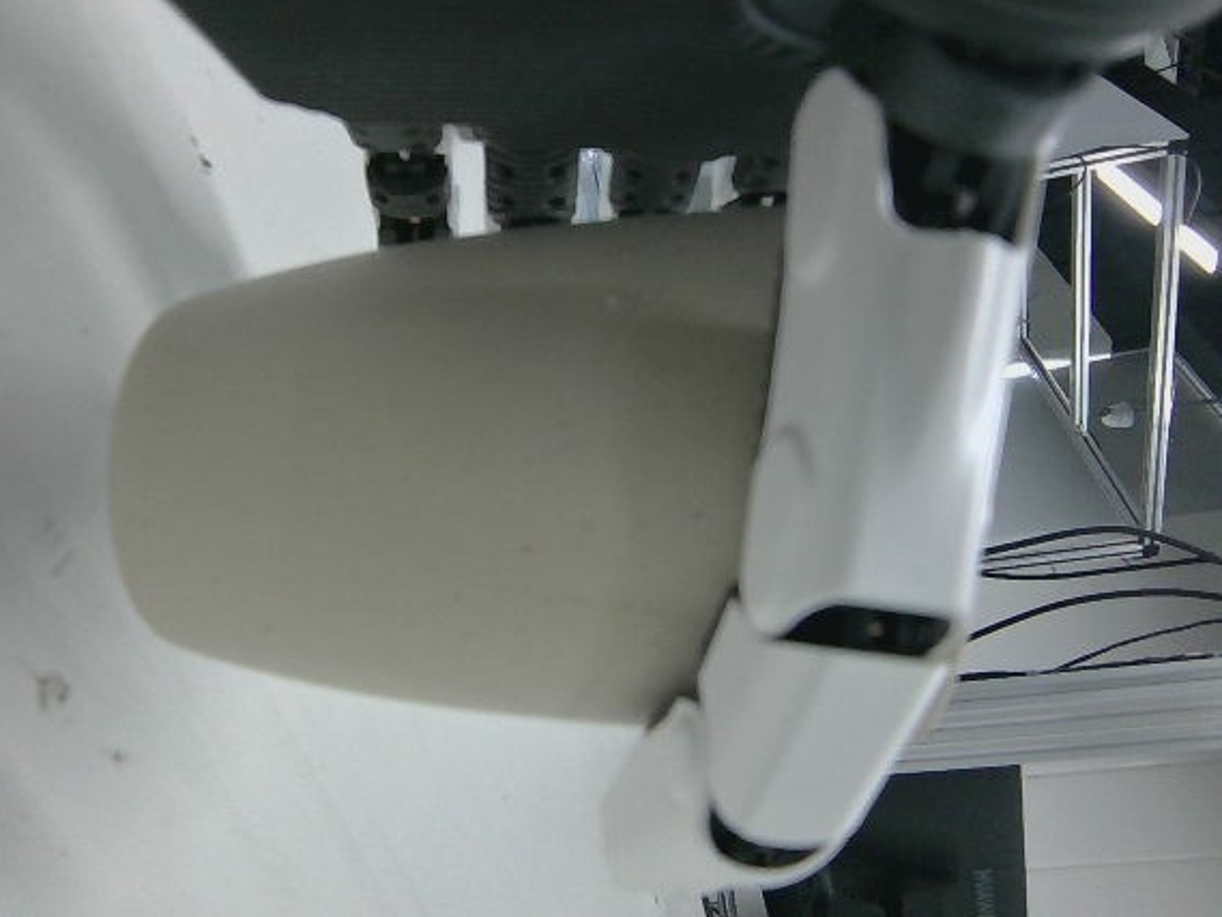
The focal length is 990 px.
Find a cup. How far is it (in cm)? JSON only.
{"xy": [452, 477], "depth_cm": 11.5}
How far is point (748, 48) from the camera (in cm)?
9.0
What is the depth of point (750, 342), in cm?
10.9
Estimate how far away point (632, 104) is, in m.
0.10
